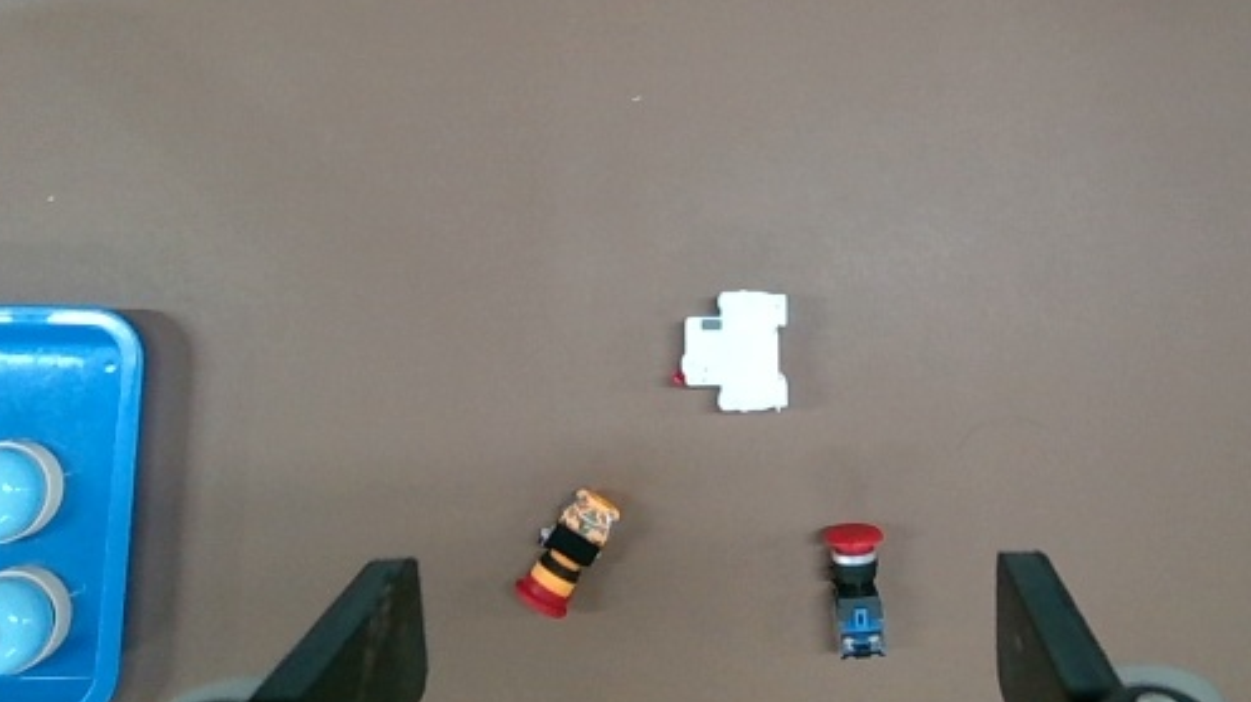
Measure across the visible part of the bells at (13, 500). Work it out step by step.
Real size: about 6.2 cm
Endpoints: (13, 441), (13, 542)
Apparent size = 542 - 441 = 101 px
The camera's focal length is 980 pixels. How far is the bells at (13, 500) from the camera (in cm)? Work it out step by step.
Depth = focal length * real size / apparent size = 980 * 6.2 / 101 = 60.2 cm
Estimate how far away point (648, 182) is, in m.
0.68
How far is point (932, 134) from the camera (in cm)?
68.9
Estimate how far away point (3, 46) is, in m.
0.67
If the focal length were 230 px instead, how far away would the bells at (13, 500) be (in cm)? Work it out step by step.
Depth = focal length * real size / apparent size = 230 * 6.2 / 101 = 14.1 cm
